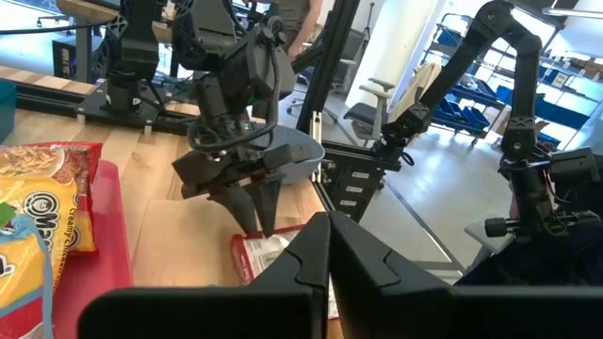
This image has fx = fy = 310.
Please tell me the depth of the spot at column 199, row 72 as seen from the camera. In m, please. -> I'd say 0.395 m.
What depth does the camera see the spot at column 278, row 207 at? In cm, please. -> Around 49.4 cm.
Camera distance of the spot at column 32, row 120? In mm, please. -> I'd estimate 495 mm.
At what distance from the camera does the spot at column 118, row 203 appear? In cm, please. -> I'd say 30.6 cm.
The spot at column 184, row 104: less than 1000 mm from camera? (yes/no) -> yes
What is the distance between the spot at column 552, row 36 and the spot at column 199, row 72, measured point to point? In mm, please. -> They're about 6143 mm apart.
